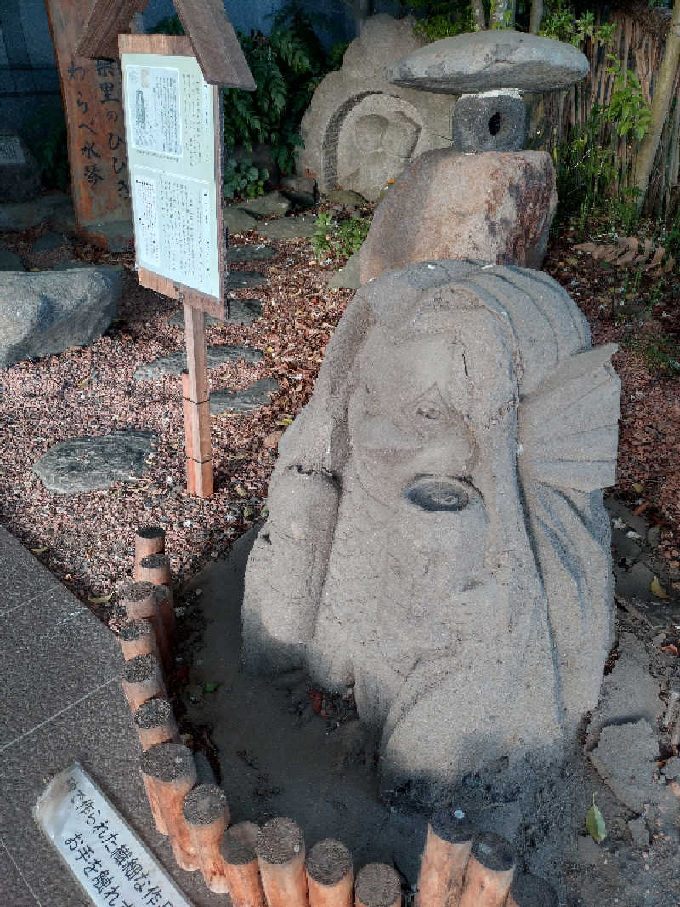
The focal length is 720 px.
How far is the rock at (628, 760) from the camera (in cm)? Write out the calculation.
Opposite edges: (640, 719), (639, 813)
Real size ≈ 28.9 cm
Size in pixels = √((640 − 639)² + (813 − 719)²) = 94 px
Depth = focal length × real size ÷ size in pixels = 720 × 28.9 ÷ 94 = 221.4 cm
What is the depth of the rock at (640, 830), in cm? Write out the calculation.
Opposite edges: (634, 818), (644, 847)
Real size ≈ 8.7 cm
Size in pixels = √((644 − 634)² + (847 − 818)²) = 31 px
Depth = focal length × real size ÷ size in pixels = 720 × 8.7 ÷ 31 = 202.1 cm
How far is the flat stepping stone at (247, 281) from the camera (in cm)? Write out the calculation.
Opposite edges: (226, 280), (267, 280)
Real size ≈ 37.4 cm
Size in pixels = 267 − 226 = 41 px
Depth = focal length × real size ÷ size in pixels = 720 × 37.4 ÷ 41 = 656.8 cm
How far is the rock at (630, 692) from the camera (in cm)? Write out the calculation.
Opposite edges: (628, 633), (588, 750)
Real size ≈ 41.3 cm
Size in pixels = √((628 − 588)² + (750 − 633)²) = 124 px
Depth = focal length × real size ÷ size in pixels = 720 × 41.3 ÷ 124 = 239.8 cm
